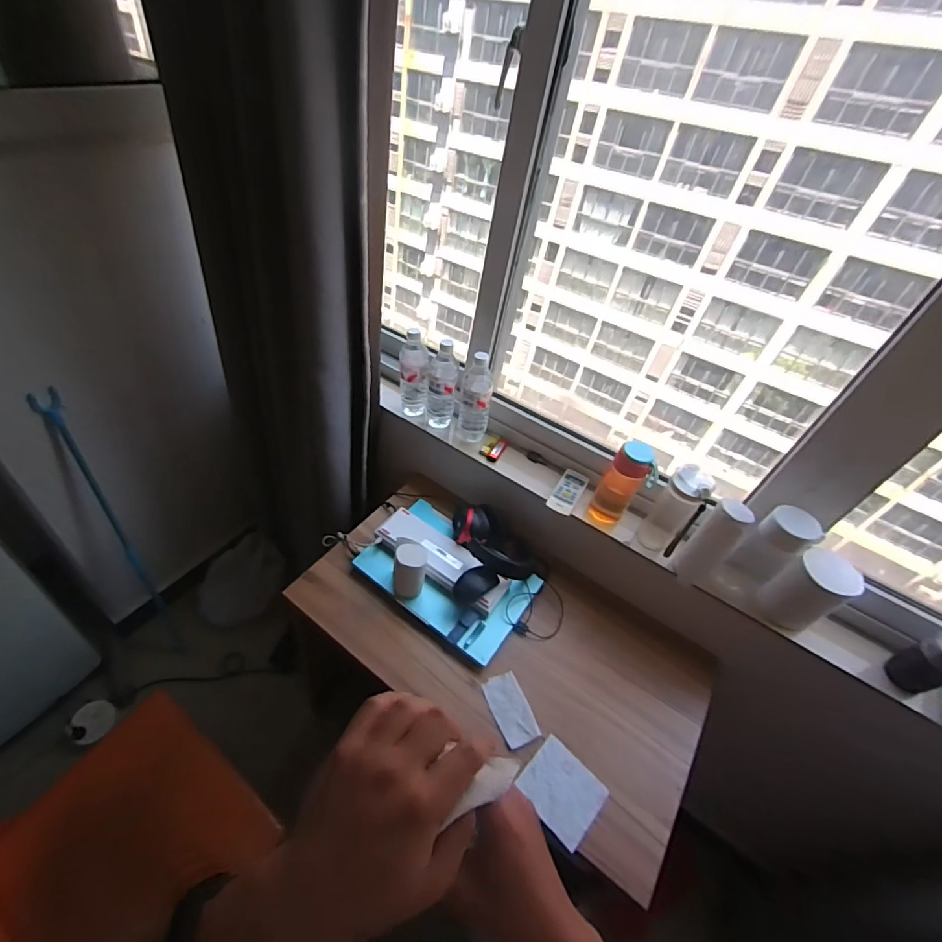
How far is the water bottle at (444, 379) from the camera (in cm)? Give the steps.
Endpoints: (445, 338), (440, 430)
Physical size ≈ 22.2 cm
Apparent size = sqrt((445 - 440)^2 + (430 - 338)^2) = 92 px
Focal length ≈ 470 px
Depth = focal length * physical size / apparent size = 470 * 22.2 / 92 = 113.4 cm
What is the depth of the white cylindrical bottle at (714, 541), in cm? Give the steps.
Endpoints: (743, 503), (682, 583)
Physical size ≈ 19.0 cm
Apparent size = sqrt((743 - 682)^2 + (583 - 503)^2) = 101 px
Depth = focal length * physical size / apparent size = 470 * 19.0 / 101 = 88.4 cm
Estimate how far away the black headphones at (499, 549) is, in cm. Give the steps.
Endpoints: (469, 506), (469, 606)
Physical size ≈ 22.4 cm
Apparent size = 606 - 506 = 100 px
Depth = focal length * physical size / apparent size = 470 * 22.4 / 100 = 105.3 cm
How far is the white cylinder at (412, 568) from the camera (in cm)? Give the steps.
Endpoints: (412, 542), (406, 600)
Physical size ≈ 12.2 cm
Apparent size = sqrt((412 - 406)^2 + (600 - 542)^2) = 58 px
Depth = focal length * physical size / apparent size = 470 * 12.2 / 58 = 98.9 cm
